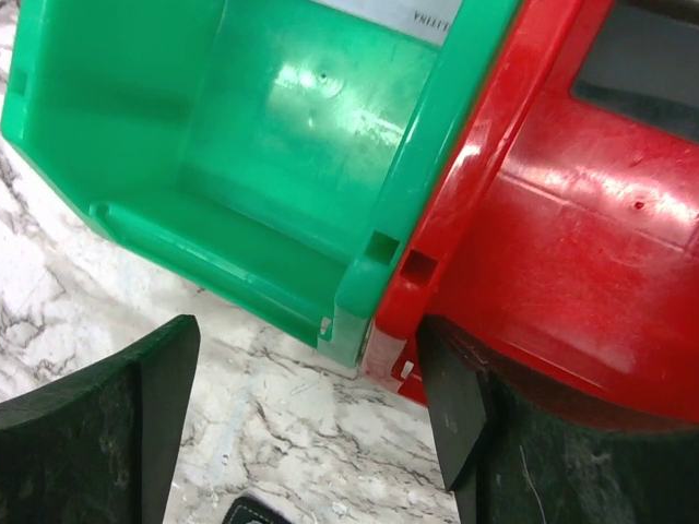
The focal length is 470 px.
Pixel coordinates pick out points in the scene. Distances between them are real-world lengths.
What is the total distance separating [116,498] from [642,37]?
0.190 meters

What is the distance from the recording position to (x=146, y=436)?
101mm

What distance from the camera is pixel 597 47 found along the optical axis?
0.156m

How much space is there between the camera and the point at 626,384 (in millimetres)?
174

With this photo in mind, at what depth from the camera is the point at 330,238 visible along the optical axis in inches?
7.57

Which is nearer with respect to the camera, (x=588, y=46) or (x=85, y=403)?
(x=85, y=403)

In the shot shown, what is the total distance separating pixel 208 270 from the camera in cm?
16.9

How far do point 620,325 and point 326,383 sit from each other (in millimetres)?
118

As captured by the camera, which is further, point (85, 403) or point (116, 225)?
point (116, 225)

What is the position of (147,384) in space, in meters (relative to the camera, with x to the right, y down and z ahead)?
(-0.044, 0.027, 0.101)

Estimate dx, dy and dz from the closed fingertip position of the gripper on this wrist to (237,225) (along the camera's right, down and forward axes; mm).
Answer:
(-32, -34, 39)

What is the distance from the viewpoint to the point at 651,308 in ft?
0.550

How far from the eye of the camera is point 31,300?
24.6 centimetres

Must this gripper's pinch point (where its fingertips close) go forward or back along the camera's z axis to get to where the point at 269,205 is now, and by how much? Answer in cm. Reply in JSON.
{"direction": "forward", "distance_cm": 4.8}

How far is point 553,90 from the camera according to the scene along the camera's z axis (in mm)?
162

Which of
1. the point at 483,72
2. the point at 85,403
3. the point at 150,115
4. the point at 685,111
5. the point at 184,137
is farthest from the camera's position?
the point at 184,137

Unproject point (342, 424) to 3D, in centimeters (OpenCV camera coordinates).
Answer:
(-0.3, 7.2, 21.1)

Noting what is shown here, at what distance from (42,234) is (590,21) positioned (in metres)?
0.257

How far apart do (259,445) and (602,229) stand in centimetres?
17.5

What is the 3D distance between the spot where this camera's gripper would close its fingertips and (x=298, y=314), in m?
0.008

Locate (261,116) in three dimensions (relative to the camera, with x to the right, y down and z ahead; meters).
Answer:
(-0.036, -0.059, 0.190)

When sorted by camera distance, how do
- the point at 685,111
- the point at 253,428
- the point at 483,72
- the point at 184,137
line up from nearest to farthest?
the point at 483,72
the point at 685,111
the point at 184,137
the point at 253,428

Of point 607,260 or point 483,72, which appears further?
point 607,260

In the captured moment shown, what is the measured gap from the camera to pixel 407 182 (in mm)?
112

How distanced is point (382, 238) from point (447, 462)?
0.189 ft

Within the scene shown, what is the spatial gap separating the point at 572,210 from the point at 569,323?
0.136 feet

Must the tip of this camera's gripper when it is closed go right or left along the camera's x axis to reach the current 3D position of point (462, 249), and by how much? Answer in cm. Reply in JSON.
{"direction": "right", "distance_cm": 5.5}
